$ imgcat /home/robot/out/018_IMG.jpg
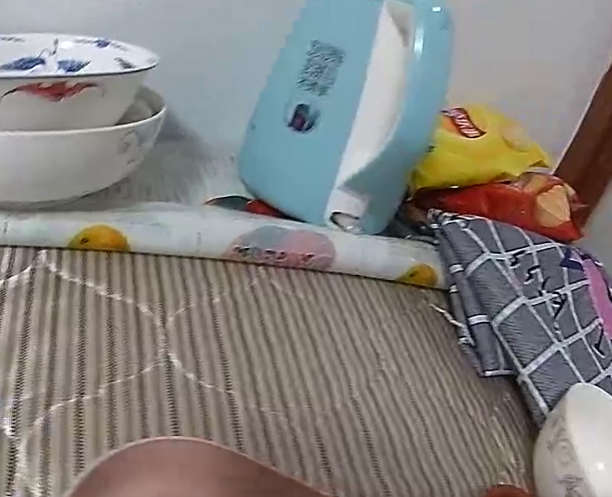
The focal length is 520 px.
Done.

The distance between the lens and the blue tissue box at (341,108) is 37.5 centimetres.
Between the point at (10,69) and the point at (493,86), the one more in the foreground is the point at (10,69).
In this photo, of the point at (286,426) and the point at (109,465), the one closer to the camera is the point at (109,465).
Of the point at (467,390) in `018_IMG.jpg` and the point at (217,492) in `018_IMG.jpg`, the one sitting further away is the point at (467,390) in `018_IMG.jpg`.
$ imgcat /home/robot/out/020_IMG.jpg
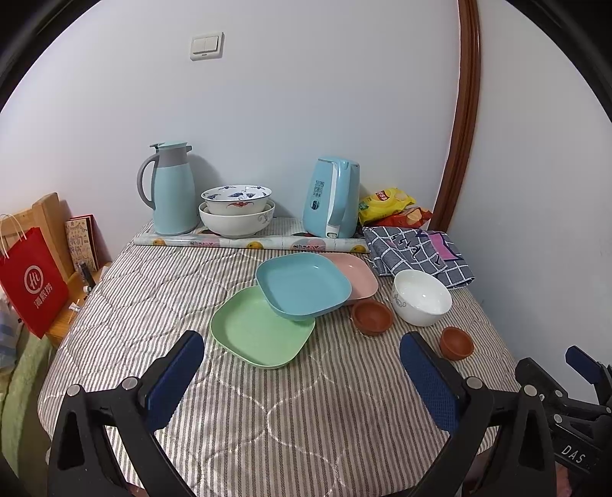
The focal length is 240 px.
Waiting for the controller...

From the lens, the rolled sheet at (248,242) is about 52.8 centimetres away.
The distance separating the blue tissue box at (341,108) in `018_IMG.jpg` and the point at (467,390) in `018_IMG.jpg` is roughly 21.9 centimetres.
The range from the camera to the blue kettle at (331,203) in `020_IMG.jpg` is 53.1 centimetres.
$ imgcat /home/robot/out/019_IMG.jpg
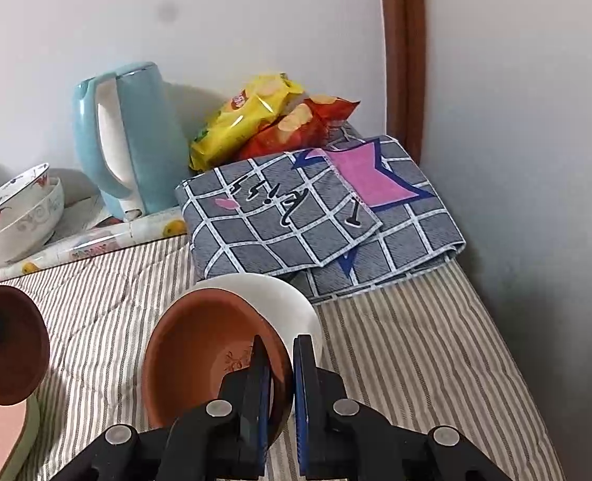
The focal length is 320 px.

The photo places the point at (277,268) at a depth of 27.6 centimetres.
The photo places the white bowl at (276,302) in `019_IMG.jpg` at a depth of 24.1 centimetres.
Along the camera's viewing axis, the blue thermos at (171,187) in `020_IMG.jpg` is 49.2 centimetres out.
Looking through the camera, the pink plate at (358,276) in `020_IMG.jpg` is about 48.4 centimetres away.
